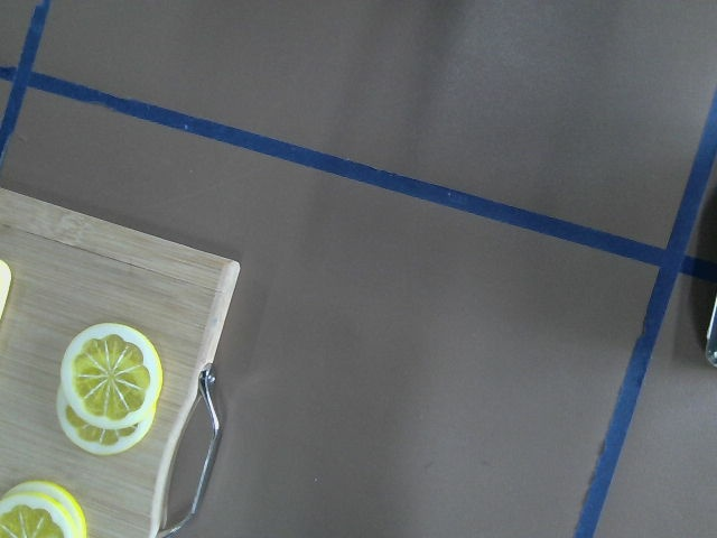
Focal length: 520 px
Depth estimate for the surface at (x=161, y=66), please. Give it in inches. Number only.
12.4
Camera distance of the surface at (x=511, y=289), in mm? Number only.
294
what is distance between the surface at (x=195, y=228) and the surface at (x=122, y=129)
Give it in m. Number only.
0.077
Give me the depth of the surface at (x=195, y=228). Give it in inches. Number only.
12.3
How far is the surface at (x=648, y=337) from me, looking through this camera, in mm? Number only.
286
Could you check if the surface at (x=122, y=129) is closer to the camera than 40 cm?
Yes
